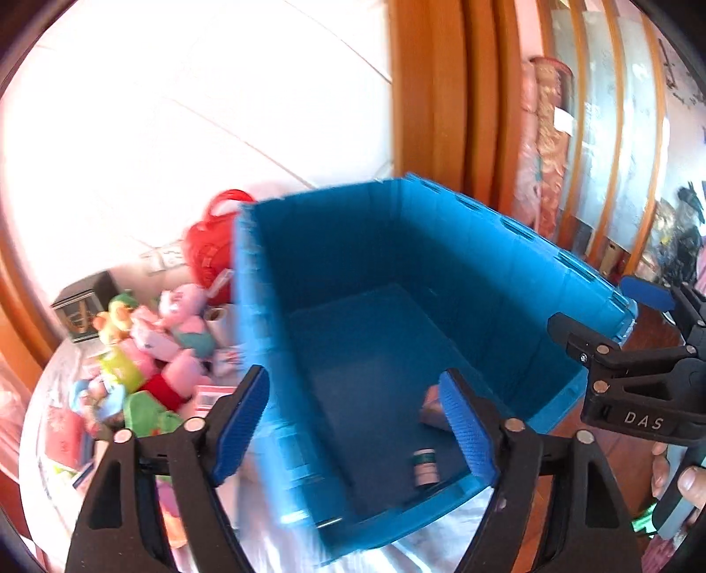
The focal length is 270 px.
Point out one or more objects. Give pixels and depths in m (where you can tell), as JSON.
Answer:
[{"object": "dark box", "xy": [82, 309]}, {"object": "pinkish box", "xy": [430, 408], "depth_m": 0.378}, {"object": "large blue plastic bin", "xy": [486, 265]}, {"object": "small green-and-white jar", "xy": [425, 466], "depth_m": 0.338}, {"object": "red bag", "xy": [212, 251], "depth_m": 0.601}]

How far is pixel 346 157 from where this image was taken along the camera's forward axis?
2.370ft

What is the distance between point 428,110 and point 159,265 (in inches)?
36.83

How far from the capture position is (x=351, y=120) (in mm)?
655

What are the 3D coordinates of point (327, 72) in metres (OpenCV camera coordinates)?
(-0.066, -0.616, 0.549)

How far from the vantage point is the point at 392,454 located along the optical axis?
0.38m

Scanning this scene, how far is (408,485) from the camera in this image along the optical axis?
1.091ft

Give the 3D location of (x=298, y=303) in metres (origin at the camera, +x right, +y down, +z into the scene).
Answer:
(-0.130, 0.014, 0.654)

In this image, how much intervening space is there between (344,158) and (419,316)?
49.7 centimetres

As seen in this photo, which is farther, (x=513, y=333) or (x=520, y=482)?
(x=513, y=333)

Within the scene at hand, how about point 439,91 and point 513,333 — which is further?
point 439,91

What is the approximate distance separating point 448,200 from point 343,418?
0.45 meters

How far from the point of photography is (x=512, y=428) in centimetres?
7.1

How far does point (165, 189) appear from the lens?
60.2 cm

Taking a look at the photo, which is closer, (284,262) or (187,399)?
(187,399)

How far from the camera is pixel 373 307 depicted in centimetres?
65.8

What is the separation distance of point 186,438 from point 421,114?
78.7 centimetres

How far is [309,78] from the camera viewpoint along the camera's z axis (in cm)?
54.8
